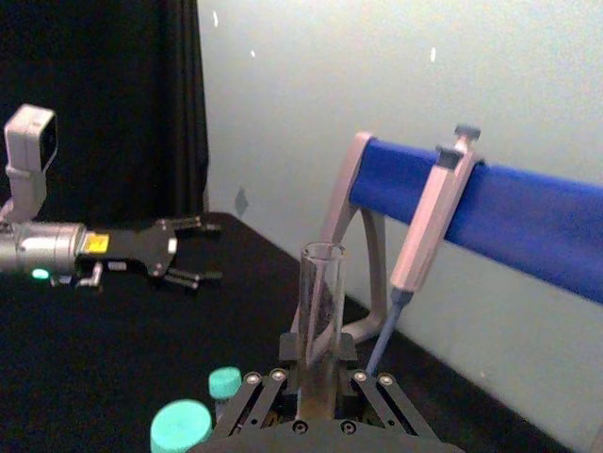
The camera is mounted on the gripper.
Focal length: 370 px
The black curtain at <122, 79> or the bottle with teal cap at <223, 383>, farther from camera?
the black curtain
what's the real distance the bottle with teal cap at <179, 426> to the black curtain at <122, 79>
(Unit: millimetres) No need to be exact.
882 millimeters
